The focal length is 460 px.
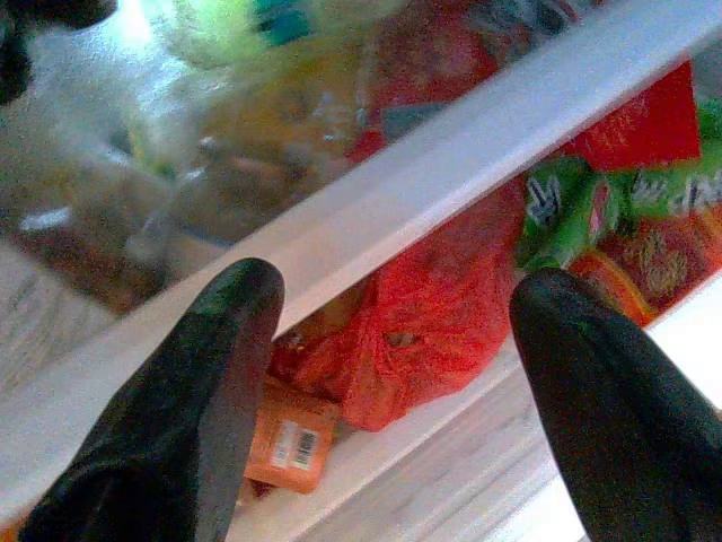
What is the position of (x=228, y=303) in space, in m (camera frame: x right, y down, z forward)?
(-0.023, 0.006, 0.079)

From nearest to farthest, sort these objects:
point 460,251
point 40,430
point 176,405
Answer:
point 176,405 < point 40,430 < point 460,251

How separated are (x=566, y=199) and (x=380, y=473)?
0.681 feet

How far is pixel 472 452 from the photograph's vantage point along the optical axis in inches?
12.69

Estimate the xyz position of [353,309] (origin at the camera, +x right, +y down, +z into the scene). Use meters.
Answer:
(-0.007, 0.024, 0.273)

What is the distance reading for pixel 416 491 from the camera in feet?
1.033

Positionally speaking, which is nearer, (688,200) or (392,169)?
(392,169)

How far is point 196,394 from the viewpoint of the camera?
0.060 m

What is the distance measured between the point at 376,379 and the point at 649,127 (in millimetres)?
199

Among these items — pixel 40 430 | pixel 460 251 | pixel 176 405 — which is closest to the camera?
pixel 176 405

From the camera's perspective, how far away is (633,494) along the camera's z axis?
6.2cm

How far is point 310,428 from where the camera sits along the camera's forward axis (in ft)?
0.923

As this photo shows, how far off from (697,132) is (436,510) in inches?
10.76

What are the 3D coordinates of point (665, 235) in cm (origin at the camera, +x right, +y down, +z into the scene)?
(20.0, -2.3, 30.6)

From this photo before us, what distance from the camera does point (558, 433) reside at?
84 millimetres

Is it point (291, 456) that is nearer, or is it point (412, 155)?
point (412, 155)

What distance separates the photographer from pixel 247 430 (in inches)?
3.21

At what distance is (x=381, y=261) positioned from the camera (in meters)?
0.132

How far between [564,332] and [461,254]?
17.1cm

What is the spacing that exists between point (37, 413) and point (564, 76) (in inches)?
7.08

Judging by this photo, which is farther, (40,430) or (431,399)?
(431,399)

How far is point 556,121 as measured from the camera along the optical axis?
0.463 ft

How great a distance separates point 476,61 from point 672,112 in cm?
10.1
